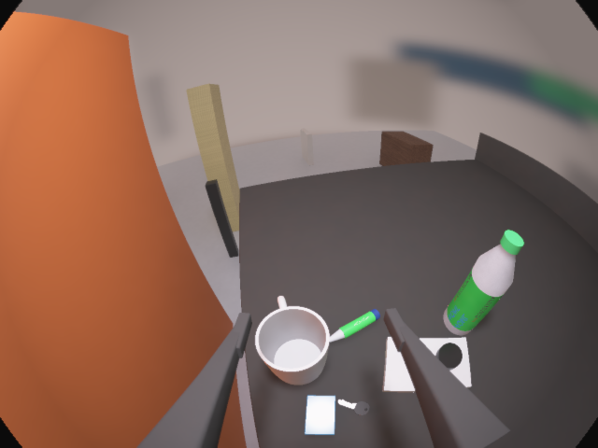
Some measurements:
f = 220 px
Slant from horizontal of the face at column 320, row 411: 0 deg
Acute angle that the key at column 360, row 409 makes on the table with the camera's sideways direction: 28 deg
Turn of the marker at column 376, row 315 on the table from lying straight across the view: 25 deg
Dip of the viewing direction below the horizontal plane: 36 deg
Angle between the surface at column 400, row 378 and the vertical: 90 deg
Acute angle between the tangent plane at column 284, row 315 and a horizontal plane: 89 deg
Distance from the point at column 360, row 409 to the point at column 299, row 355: 4 inches
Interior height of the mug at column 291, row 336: 3 inches
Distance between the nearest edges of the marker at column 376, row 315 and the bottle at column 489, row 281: 4 inches
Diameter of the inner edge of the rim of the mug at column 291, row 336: 3 inches
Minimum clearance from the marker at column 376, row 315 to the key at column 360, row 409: 3 inches
